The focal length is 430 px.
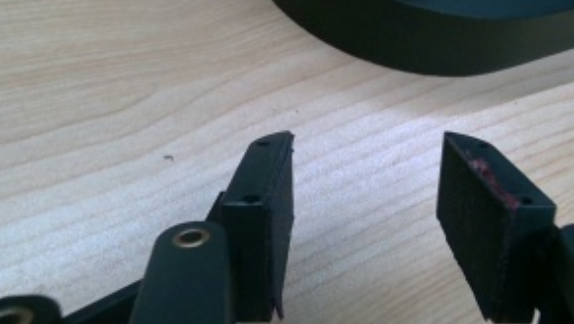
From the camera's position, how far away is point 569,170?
0.468 ft

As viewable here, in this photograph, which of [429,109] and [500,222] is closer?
[500,222]

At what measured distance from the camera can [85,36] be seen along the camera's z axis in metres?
0.15

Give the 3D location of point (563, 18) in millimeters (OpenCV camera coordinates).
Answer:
(101, -52, 145)

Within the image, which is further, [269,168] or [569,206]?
[569,206]

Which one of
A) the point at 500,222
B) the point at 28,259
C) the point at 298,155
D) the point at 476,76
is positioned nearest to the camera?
the point at 500,222

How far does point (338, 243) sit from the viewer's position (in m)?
0.12

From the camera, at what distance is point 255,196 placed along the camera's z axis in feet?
0.25

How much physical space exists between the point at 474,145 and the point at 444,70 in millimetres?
76

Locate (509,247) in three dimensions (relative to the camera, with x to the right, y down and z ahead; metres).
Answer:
(0.038, 0.015, 0.069)

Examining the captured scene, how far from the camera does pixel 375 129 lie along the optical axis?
0.14 m

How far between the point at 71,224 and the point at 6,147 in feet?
0.11

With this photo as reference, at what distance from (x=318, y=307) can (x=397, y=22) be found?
0.09 m

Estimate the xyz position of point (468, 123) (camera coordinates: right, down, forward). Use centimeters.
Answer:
(6.6, -1.4, 15.0)

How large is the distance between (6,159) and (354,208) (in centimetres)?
10.2

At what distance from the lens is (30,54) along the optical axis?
14.9 cm

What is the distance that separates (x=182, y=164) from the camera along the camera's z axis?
13.3 cm

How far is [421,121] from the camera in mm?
148

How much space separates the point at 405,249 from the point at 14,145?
0.389 feet

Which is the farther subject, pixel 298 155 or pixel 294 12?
pixel 294 12

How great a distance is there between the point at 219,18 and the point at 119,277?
0.327ft

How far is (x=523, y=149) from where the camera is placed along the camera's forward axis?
14.6 cm

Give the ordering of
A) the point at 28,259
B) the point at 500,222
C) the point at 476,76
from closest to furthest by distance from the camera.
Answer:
the point at 500,222, the point at 28,259, the point at 476,76
